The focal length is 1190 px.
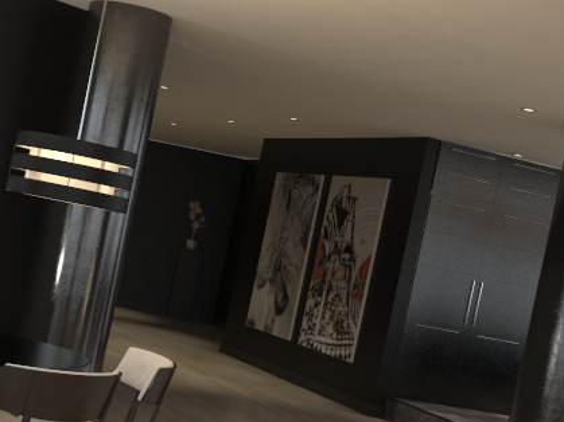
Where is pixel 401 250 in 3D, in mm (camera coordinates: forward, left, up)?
(11627, -1133, -386)

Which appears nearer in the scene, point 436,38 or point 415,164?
point 436,38

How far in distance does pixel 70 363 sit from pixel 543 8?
9.08 feet

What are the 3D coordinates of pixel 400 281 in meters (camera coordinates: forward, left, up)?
(11.57, -1.12, -0.68)

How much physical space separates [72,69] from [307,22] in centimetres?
181

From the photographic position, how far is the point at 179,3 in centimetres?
720

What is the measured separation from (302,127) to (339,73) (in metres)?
4.11

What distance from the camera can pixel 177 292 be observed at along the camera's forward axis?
1882 centimetres

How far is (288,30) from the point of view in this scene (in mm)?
7444

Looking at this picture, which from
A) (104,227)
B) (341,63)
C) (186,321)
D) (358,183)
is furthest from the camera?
(186,321)

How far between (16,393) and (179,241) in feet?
49.1

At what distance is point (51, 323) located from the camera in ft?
24.4

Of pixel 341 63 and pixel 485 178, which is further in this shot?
pixel 485 178

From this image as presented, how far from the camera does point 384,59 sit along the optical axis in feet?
25.9

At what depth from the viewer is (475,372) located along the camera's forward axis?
39.3 feet

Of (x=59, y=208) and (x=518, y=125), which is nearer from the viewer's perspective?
(x=59, y=208)

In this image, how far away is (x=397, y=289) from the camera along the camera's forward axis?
11565 millimetres

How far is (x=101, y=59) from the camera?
750 centimetres

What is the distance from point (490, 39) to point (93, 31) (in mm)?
2491

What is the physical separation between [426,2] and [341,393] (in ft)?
21.8

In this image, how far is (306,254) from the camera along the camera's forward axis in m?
13.3

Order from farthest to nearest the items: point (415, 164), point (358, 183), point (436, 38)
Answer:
point (358, 183) → point (415, 164) → point (436, 38)

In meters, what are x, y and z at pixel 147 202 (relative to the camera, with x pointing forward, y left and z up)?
(19.02, 2.16, 0.14)
